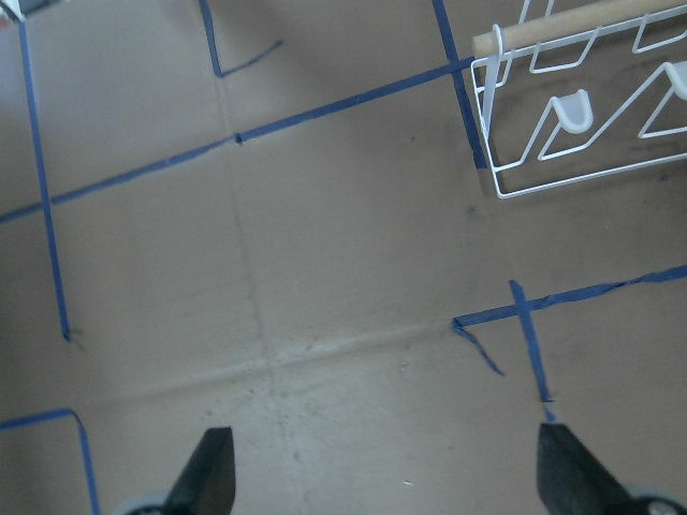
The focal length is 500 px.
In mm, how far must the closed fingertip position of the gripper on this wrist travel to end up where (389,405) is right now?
327

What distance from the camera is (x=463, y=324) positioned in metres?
0.464

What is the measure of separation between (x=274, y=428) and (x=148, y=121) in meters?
0.363

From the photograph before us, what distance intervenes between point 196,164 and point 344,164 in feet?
0.542

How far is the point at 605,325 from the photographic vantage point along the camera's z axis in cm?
43.4

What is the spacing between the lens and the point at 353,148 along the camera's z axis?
0.501 metres

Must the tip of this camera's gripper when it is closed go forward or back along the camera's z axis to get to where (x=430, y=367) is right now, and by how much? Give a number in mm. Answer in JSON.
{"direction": "forward", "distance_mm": 308}

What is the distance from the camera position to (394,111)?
494 millimetres

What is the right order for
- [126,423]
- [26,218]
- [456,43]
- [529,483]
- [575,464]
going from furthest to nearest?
[26,218] > [126,423] > [456,43] > [529,483] > [575,464]

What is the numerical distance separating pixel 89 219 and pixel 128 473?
0.286 metres

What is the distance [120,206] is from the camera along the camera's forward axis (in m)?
0.563

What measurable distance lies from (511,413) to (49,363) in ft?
1.655

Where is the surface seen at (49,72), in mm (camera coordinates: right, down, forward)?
(-358, -224, 601)

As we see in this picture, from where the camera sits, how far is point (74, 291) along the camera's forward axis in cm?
57.0

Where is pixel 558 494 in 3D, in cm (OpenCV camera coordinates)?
(5.6, 6.2, 13.0)

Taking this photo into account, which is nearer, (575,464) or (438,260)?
(575,464)

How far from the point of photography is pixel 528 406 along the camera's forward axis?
1.459 ft

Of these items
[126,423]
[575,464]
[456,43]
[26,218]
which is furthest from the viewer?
[26,218]

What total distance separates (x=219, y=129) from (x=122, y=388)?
11.91 inches

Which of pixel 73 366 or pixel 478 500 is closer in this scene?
pixel 478 500

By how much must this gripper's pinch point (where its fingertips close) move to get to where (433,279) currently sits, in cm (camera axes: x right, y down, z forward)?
(7.1, -3.7, 31.3)

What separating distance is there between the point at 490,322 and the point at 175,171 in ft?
1.201

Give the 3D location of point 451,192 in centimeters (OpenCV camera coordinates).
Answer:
(10.0, -6.2, 47.5)

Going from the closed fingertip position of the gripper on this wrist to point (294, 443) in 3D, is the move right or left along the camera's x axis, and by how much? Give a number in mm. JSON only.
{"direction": "left", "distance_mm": 62}

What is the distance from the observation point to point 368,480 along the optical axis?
0.474 m

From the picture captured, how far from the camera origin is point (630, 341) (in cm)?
42.9
